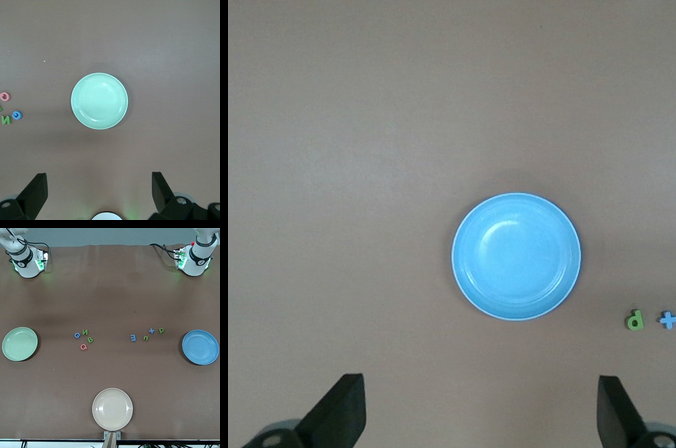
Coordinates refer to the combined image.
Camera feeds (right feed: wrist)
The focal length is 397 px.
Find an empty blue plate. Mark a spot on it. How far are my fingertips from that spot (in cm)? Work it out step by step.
Where the fingertips would meet: at (481, 398), depth ≈ 16.4 cm
Empty blue plate: at (515, 255), depth ≈ 63.0 cm
Forward = object depth - fingertip depth = 63.0 - 16.4 = 46.6 cm
Right of the fingertips ≈ 2.5 cm
Down from the fingertips ≈ -5.2 cm
Distance = sqrt(forward^2 + right^2 + down^2) = sqrt(46.6^2 + 2.5^2 + (-5.2)^2) = 47.0 cm
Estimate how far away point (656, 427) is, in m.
0.68
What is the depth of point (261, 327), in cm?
64.2
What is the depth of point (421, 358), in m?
0.65
